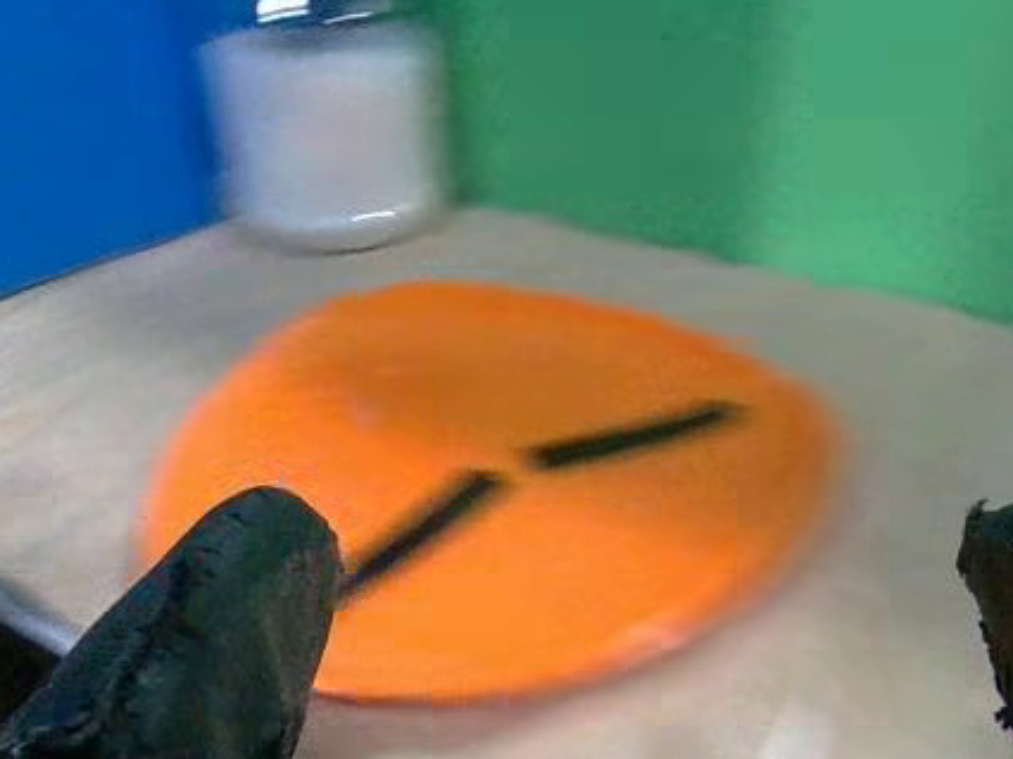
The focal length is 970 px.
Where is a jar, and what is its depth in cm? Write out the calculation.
Position in the image: (324, 65)
Opposite edges: (205, 70), (441, 66)
Span in the image = sqrt((441 - 205)**2 + (70 - 66)**2) = 236 px
Real span ~ 11.2 cm
Distance = focal length * real span / span in the image = 970 * 11.2 / 236 = 46.0 cm
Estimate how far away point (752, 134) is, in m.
0.432
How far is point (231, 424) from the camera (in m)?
0.340
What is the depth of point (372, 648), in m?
0.254
